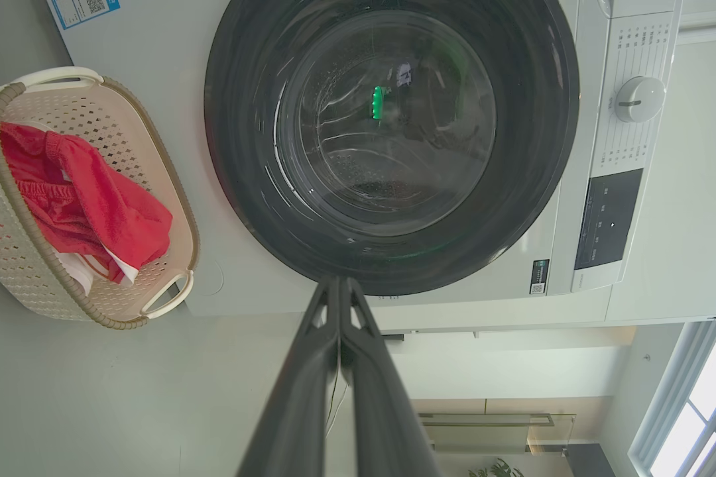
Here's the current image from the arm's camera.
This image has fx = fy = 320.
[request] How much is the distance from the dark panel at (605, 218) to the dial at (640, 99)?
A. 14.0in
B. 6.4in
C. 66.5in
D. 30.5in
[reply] B
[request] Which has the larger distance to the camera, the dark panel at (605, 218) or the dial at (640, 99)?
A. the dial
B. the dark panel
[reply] B
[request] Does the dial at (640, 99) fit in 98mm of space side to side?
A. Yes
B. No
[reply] A
